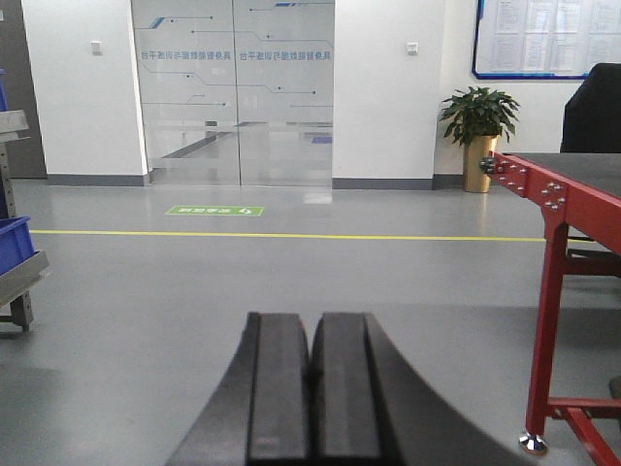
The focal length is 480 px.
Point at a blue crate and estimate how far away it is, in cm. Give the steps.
Pixel: (16, 242)
Edge pixels: (17, 217), (17, 264)
Apparent span = 264 - 217 = 47 px
Actual span ≈ 16.6 cm
Distance = focal length · actual span / apparent span = 480 · 16.6 / 47 = 169.5 cm
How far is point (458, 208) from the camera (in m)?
3.793
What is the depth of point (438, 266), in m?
2.635
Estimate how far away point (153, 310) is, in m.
2.129
